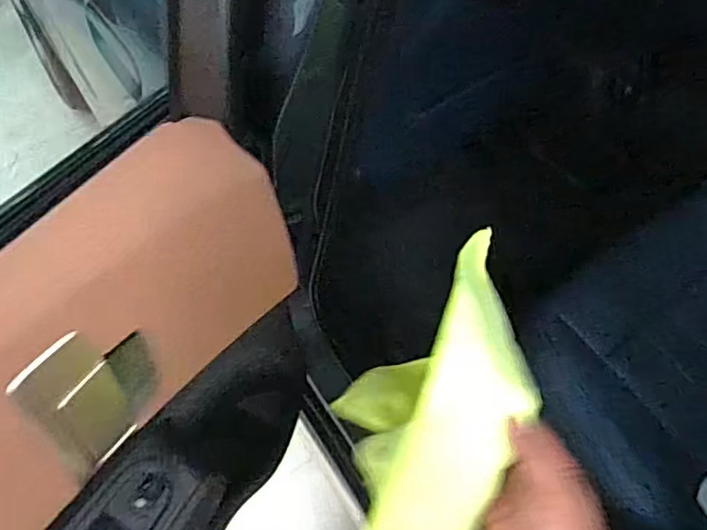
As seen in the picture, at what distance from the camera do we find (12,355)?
1.140ft

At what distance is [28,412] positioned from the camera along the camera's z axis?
14.15 inches

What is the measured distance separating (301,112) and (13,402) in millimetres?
419

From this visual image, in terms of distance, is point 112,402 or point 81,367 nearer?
point 81,367

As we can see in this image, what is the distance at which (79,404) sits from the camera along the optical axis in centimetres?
39.1

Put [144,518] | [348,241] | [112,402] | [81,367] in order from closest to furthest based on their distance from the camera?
[81,367] < [112,402] < [144,518] < [348,241]

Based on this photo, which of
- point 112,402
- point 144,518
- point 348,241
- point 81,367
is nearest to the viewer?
point 81,367

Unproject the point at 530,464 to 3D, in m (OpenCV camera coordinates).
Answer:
(0.119, 0.134, 0.428)

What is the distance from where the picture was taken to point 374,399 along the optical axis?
0.66 m

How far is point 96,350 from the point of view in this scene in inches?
15.24

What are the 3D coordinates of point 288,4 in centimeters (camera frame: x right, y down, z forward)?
(-6.7, -26.5, 56.6)

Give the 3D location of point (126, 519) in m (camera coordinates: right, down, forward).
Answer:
(-0.199, 0.219, 0.522)

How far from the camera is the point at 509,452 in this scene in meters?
0.44

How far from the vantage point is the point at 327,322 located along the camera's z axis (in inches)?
42.04

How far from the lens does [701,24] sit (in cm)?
61.2

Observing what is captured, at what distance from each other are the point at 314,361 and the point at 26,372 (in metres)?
0.74

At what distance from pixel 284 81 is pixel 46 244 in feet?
1.12

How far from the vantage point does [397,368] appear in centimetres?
68.1

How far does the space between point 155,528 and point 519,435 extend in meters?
0.32

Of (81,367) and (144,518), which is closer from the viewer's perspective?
(81,367)

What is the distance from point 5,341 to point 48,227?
7.4cm

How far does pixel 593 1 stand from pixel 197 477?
0.70 metres

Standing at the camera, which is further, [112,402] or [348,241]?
[348,241]
